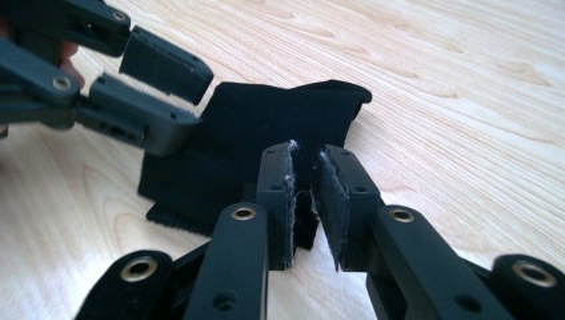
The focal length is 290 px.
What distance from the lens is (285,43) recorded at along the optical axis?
0.258m

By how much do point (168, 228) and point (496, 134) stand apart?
0.216 meters

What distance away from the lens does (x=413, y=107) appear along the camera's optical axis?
0.209 meters

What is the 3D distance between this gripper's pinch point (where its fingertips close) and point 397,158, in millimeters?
95

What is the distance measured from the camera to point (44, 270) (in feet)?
0.472

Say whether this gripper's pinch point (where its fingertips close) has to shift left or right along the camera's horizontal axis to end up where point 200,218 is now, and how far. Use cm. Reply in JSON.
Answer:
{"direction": "left", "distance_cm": 5.1}

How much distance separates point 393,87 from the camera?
0.222 m

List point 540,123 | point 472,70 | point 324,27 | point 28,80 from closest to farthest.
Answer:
point 28,80
point 540,123
point 472,70
point 324,27

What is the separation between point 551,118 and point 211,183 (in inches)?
9.24

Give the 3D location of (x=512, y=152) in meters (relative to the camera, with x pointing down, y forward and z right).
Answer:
(-0.005, 0.184, 0.148)

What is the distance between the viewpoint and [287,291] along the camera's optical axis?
0.137 metres

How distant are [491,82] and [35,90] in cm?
28.0

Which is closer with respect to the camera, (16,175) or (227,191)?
(227,191)

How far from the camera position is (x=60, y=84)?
9.7 cm

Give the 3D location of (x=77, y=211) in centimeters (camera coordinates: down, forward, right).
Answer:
(2.9, 16.3, -11.5)

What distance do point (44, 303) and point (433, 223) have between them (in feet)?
0.648

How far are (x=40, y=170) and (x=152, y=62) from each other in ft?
0.369

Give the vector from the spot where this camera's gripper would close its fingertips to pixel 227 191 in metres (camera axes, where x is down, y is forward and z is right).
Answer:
(0.009, 0.034, -0.037)

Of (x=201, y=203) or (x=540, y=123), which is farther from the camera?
(x=540, y=123)

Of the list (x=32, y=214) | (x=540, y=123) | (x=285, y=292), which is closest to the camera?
(x=285, y=292)

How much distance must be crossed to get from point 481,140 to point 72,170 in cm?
26.3

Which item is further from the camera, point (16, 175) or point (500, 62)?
point (500, 62)

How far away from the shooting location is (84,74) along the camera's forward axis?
23.5cm

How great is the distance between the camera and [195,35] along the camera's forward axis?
267 mm

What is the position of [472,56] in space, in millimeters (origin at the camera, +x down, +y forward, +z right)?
(-88, 245, 162)

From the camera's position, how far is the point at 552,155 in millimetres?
183

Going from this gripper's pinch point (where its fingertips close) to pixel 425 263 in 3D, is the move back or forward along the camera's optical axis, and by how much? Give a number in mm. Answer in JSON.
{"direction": "back", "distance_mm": 62}
